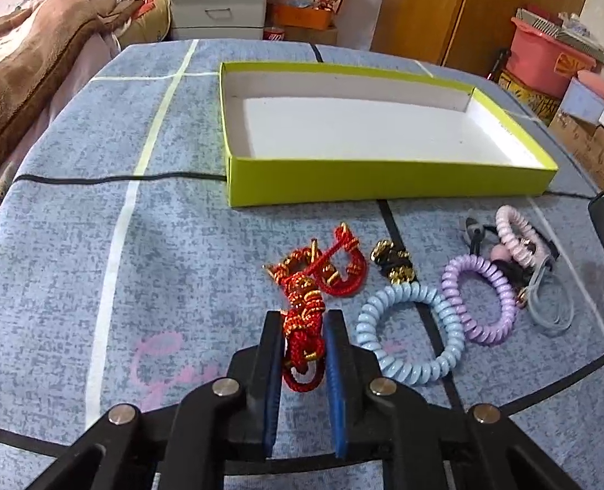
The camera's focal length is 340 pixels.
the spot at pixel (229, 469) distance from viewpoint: 105 mm
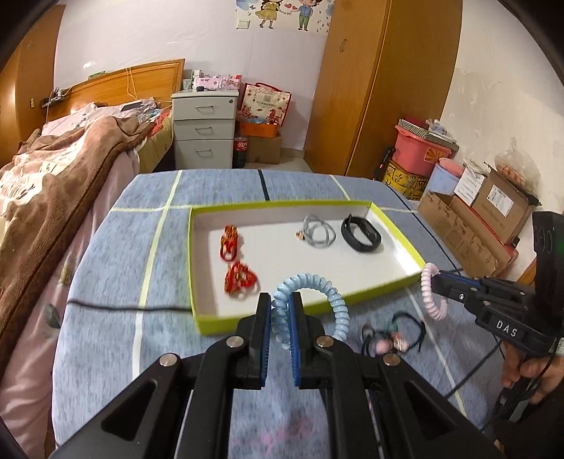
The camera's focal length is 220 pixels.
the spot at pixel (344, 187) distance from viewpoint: 424 mm
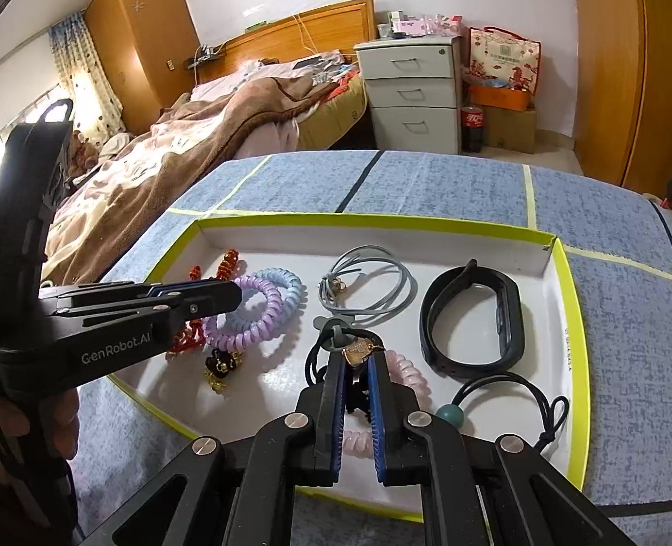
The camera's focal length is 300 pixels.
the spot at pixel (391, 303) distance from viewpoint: 171 mm
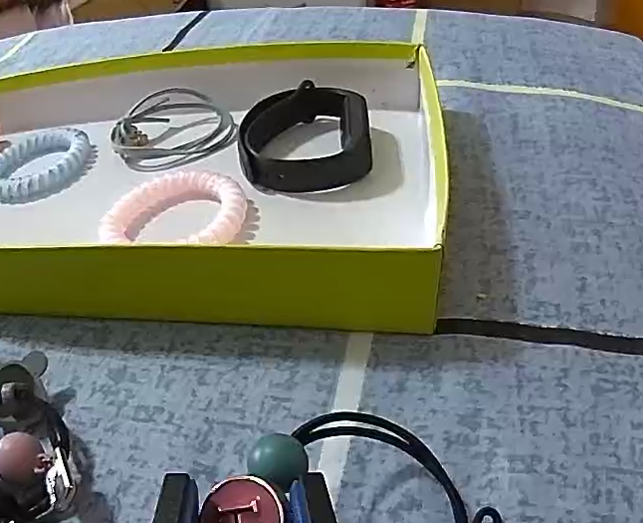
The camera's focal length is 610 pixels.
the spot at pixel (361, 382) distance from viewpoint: 169 mm
